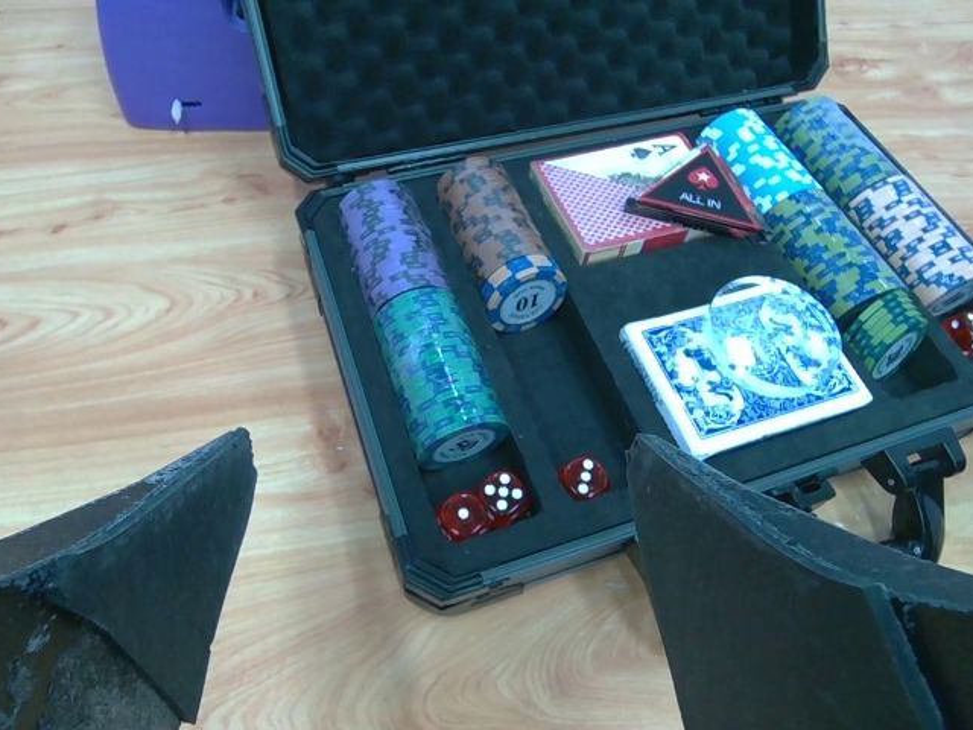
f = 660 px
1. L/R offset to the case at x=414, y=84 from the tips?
17 mm left
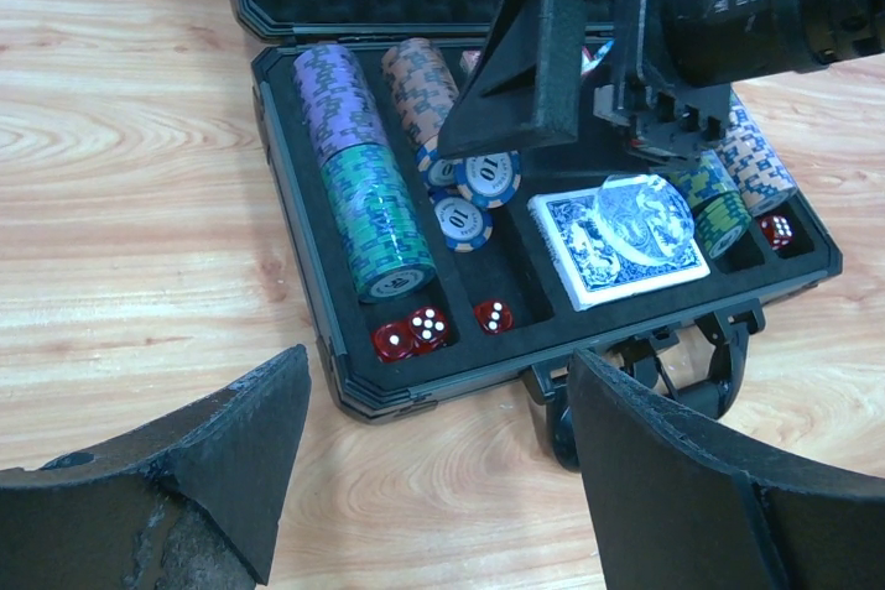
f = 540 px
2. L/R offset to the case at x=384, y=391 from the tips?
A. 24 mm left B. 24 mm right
A
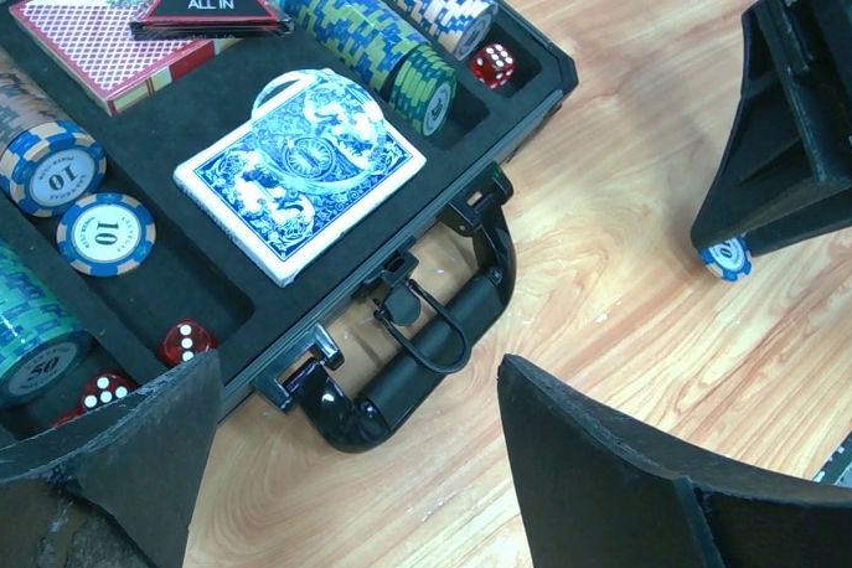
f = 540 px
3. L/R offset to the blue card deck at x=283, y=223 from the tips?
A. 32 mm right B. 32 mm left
B
